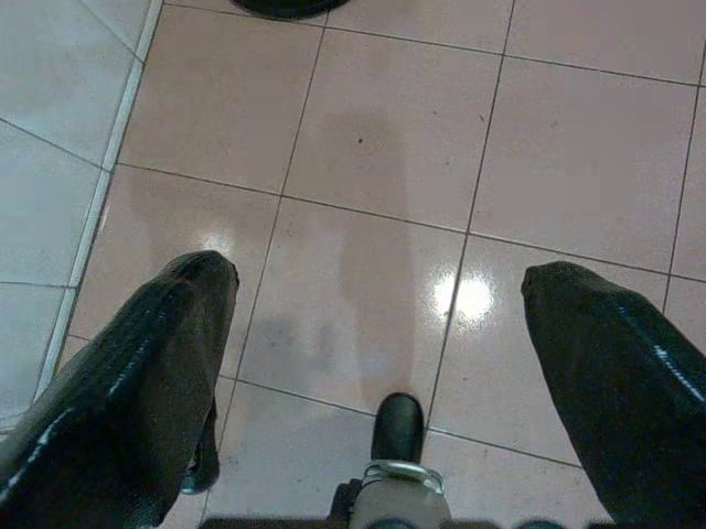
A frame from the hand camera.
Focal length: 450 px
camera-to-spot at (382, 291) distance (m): 0.671
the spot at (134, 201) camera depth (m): 0.726
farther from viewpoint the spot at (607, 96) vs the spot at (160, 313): spot at (607, 96)
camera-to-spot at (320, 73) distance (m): 0.724
